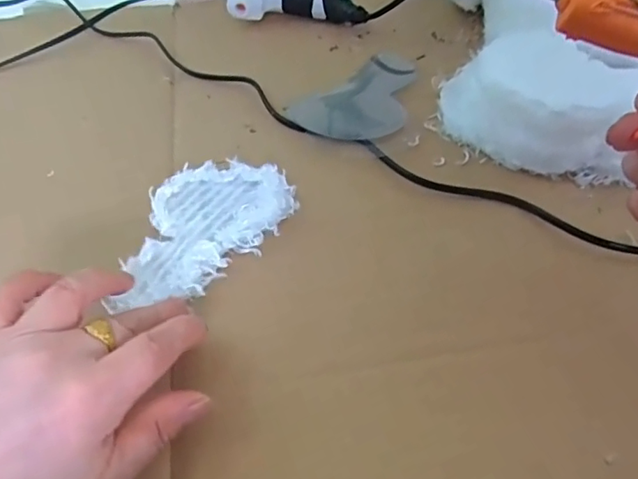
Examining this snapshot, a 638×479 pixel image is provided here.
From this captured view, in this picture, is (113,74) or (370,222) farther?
(113,74)

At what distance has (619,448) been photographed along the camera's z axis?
0.257 metres

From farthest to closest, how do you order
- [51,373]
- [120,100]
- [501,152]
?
[120,100] > [501,152] > [51,373]

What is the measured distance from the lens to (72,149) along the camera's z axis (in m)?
0.402

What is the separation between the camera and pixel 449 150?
391 mm

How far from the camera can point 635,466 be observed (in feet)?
0.833

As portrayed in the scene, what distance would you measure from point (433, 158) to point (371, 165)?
0.146 ft

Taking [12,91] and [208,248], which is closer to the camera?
[208,248]

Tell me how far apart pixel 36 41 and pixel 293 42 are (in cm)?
23.2

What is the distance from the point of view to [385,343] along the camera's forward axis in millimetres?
301

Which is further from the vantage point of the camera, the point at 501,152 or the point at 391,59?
the point at 391,59

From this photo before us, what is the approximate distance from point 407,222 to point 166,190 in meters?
0.156

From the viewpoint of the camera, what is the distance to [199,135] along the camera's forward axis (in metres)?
0.415

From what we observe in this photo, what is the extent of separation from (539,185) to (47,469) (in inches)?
12.65

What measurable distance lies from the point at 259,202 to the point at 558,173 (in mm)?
198

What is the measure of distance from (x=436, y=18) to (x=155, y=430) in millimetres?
427

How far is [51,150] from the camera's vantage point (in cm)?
39.8

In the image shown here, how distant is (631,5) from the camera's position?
24.2 cm

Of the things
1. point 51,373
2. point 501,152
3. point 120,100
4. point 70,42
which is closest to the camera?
point 51,373

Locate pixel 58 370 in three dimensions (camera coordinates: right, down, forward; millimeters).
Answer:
(-103, 51, 218)

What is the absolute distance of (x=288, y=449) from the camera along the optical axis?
0.843ft

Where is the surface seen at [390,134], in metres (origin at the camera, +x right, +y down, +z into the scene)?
(0.052, -0.075, 0.399)

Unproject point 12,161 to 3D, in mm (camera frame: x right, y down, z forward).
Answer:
(-216, -55, 391)
